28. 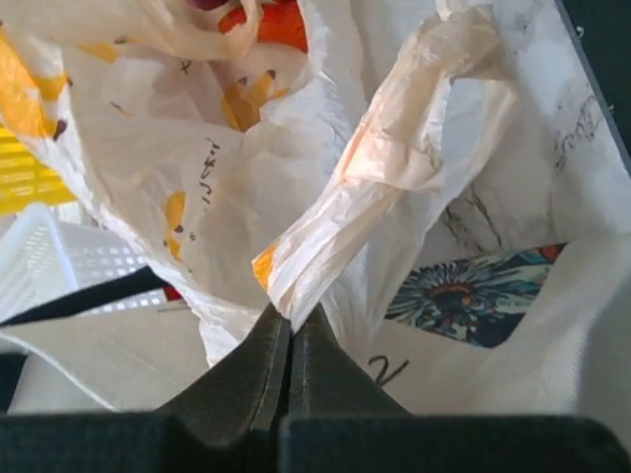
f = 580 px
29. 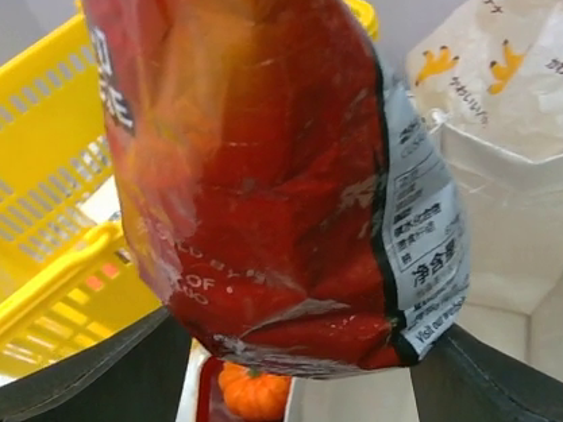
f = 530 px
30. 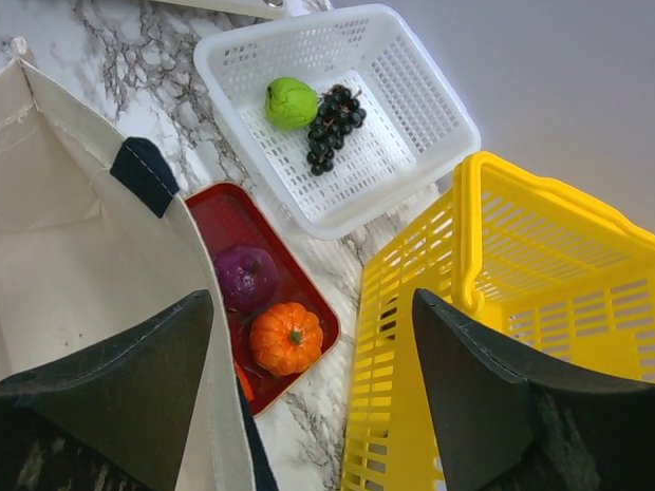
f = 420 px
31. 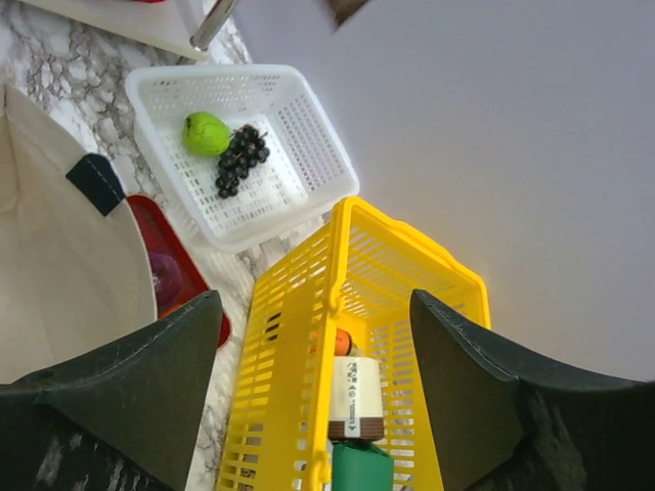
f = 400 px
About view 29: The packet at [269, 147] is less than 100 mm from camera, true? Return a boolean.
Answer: True
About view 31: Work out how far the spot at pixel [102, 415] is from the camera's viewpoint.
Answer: 73 mm
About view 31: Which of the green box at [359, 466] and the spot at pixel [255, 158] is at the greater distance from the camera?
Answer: The spot at pixel [255, 158]
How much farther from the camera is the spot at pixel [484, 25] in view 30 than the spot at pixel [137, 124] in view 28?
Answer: 317 mm
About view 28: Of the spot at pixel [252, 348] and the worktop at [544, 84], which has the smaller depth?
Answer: The spot at pixel [252, 348]
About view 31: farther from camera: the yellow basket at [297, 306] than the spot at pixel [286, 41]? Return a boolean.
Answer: False
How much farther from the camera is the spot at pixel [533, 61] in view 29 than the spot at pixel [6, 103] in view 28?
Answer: 253 mm
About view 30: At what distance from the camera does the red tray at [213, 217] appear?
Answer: 493 mm
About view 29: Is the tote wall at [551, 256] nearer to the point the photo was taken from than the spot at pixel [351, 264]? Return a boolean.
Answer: False
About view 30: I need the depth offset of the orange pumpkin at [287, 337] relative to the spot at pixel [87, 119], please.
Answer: 223 mm
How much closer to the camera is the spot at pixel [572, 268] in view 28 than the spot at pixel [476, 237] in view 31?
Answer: 391 mm
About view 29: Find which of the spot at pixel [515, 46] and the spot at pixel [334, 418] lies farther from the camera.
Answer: The spot at pixel [515, 46]
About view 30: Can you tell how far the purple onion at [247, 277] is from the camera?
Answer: 430 mm
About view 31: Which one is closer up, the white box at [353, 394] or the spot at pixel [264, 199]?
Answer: The white box at [353, 394]
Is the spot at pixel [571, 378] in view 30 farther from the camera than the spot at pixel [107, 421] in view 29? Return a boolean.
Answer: False
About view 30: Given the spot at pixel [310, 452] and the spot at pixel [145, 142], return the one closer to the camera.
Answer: The spot at pixel [145, 142]
